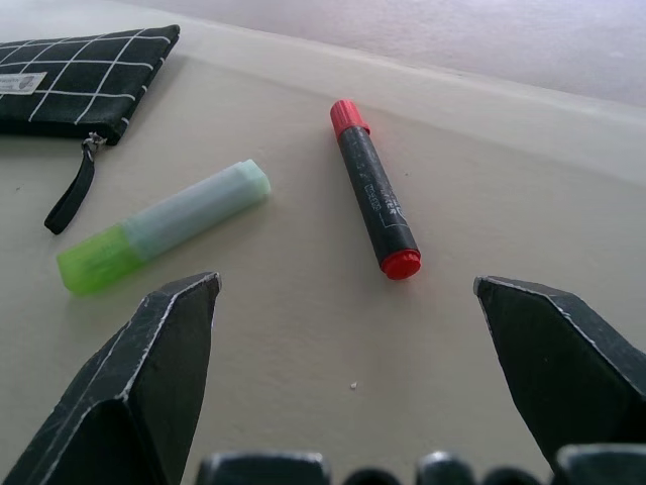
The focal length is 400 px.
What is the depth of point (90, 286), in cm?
18.8
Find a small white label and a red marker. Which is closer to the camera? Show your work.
Small white label: at (25, 83), depth ≈ 28.4 cm
Red marker: at (398, 255), depth ≈ 16.2 cm
Depths: 16.2 < 28.4
Closer to the camera: red marker
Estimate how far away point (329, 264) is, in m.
0.179
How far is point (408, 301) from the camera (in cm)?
16.3
